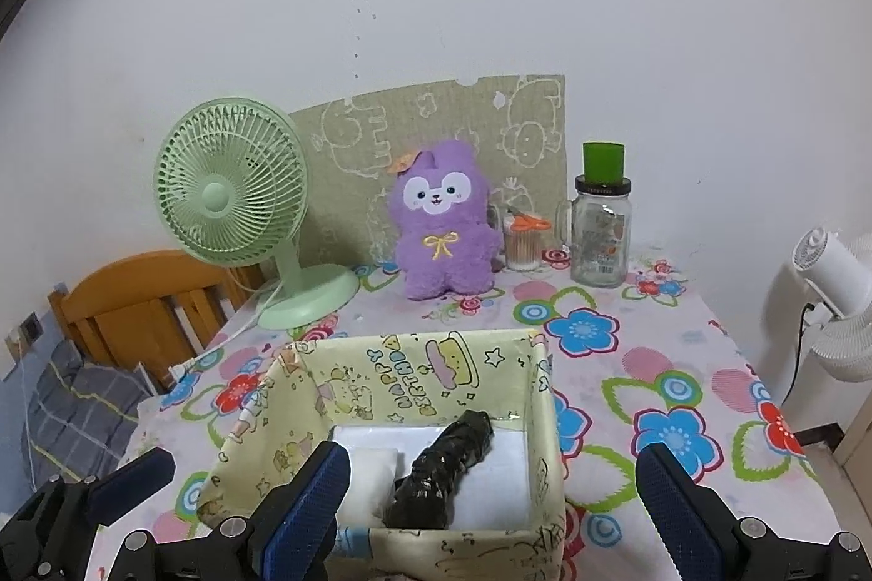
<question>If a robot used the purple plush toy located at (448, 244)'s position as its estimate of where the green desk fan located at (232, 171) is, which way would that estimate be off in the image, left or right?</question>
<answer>right</answer>
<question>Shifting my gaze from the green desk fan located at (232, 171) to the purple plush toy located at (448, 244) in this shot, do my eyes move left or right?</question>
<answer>right</answer>
